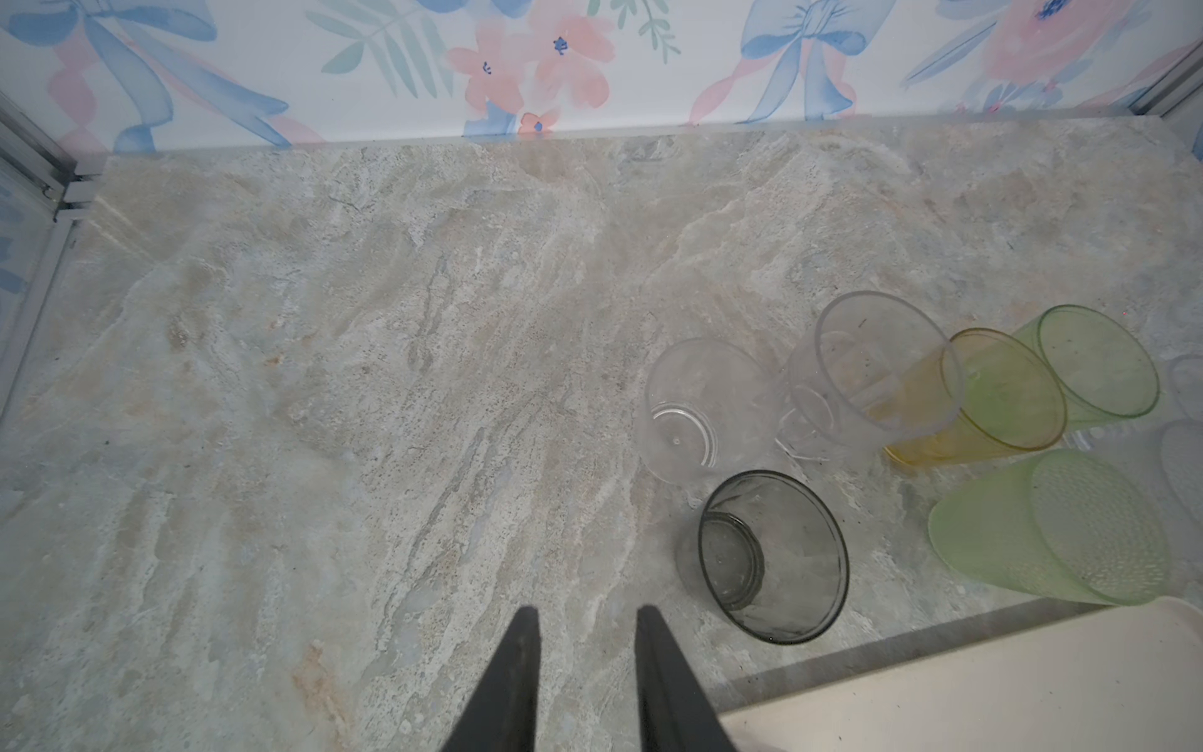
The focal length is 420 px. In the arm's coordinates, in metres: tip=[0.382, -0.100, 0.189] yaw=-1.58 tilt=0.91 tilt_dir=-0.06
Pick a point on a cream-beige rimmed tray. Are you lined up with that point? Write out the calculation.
Cream-beige rimmed tray: pixel (1092, 682)
Where the gripper would land if lowered straight down: (570, 612)
Gap right in the image ≈ 0.326 m
Gap up in the image ≈ -0.041 m
Image right, in the arm's axes = (cos(yaw), sin(yaw)) = (cos(-1.58), sin(-1.58)) = (-0.009, -1.000)
Image up, in the arm's axes = (-sin(yaw), cos(yaw)) = (1.000, -0.009)
Move = gap right × image right + gap up × image up = 0.326 × (-0.009, -1.000) + (-0.041) × (1.000, -0.009) = (-0.044, -0.326) m
Target = tip + move = (0.382, -0.100) + (-0.044, -0.326) = (0.338, -0.426) m
Length of the move = √((-0.044)² + (-0.326)²) = 0.329 m
Lined up (within 0.02 m)? 0.329 ≥ 0.02, so no
